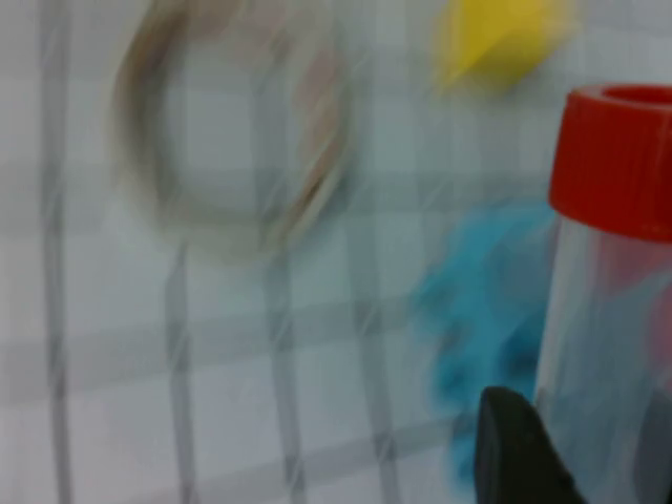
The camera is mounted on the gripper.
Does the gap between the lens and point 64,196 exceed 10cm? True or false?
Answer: True
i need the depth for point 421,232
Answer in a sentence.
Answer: The depth is 33.9cm.
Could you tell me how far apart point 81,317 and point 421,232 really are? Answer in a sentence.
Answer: I'd say 17.4cm.
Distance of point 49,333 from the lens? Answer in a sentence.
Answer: Point 49,333 sits about 25.5cm away.
